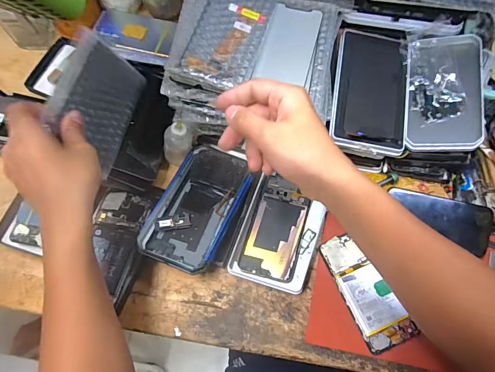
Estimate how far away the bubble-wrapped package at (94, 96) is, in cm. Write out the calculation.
Opposite edges: (89, 31), (105, 179)
Real span ≈ 17.9 cm
Span in the image = √((105 − 89)² + (179 − 31)²) = 149 px
Focal length ≈ 340 px
Depth = focal length × real span ÷ span in the image = 340 × 17.9 ÷ 149 = 40.8 cm
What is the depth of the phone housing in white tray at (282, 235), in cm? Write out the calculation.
Opposite edges: (288, 183), (253, 282)
Real span ≈ 14.2 cm
Span in the image = √((288 − 253)² + (282 − 183)²) = 105 px
Depth = focal length × real span ÷ span in the image = 340 × 14.2 ÷ 105 = 46.0 cm
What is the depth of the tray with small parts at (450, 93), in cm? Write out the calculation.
Opposite edges: (445, 35), (445, 153)
Real span ≈ 15.8 cm
Span in the image = 153 − 35 = 118 px
Depth = focal length × real span ÷ span in the image = 340 × 15.8 ÷ 118 = 45.5 cm
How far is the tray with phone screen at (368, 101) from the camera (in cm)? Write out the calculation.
Opposite edges: (369, 33), (366, 155)
Real span ≈ 16.8 cm
Span in the image = √((369 − 366)² + (155 − 33)²) = 122 px
Depth = focal length × real span ÷ span in the image = 340 × 16.8 ÷ 122 = 46.8 cm
